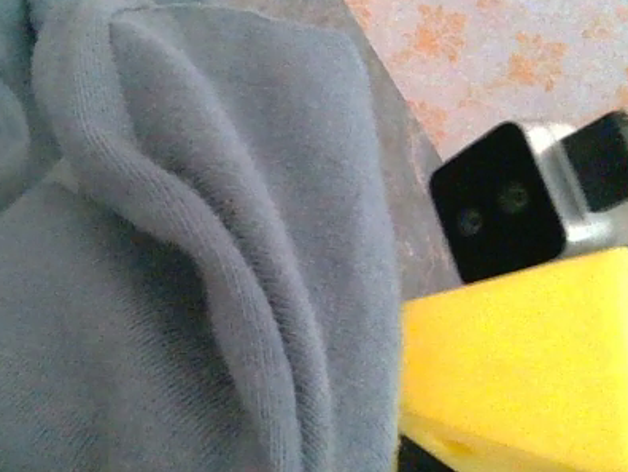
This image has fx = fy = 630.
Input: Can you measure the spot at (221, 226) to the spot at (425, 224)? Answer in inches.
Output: Around 18.9 in
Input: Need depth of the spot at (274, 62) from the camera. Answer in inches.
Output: Around 3.5 in
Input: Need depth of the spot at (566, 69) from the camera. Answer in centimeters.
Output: Around 57.2 cm
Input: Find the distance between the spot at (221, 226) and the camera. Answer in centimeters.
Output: Around 7.1 cm
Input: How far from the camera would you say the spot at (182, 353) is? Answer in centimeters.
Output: Around 7.3 cm
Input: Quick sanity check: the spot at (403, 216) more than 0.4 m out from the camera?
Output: Yes
